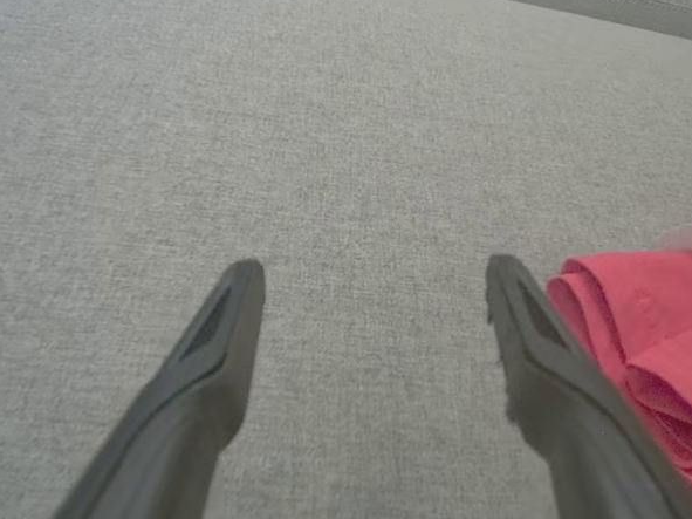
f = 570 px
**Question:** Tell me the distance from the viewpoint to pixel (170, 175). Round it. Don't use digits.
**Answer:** Nineteen centimetres.

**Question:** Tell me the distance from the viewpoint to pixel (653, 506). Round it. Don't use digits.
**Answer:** Six centimetres.

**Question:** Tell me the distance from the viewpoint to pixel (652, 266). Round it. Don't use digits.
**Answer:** Seventeen centimetres.

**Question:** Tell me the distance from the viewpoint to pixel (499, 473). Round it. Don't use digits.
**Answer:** Fifteen centimetres.

